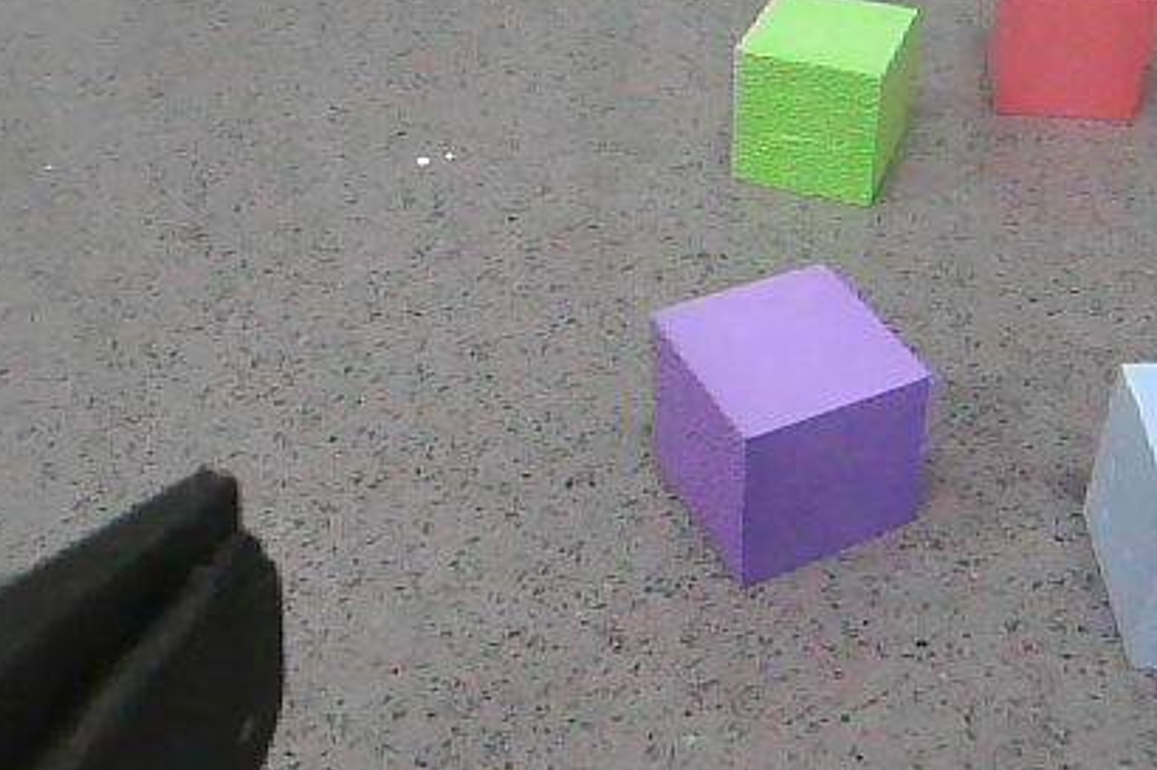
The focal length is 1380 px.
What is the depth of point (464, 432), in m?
0.450
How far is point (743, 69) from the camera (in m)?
0.544
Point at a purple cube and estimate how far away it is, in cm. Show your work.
Location: (791, 399)
Edge pixels: (742, 285), (843, 545)
Size in pixels = √((843 - 742)² + (545 - 285)²) = 279 px
Actual size ≈ 8.2 cm
Depth = focal length · actual size / size in pixels = 1380 · 8.2 / 279 = 40.6 cm
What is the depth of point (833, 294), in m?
0.415
